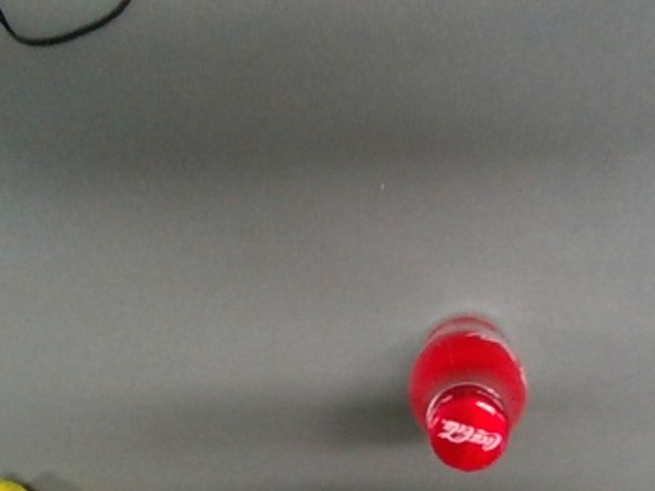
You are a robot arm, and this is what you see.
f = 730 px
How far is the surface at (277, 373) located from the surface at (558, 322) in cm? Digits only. 16.5
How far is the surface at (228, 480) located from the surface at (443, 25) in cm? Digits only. 29.1
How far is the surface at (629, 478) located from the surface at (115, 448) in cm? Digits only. 30.4
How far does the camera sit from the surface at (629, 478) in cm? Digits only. 38.9
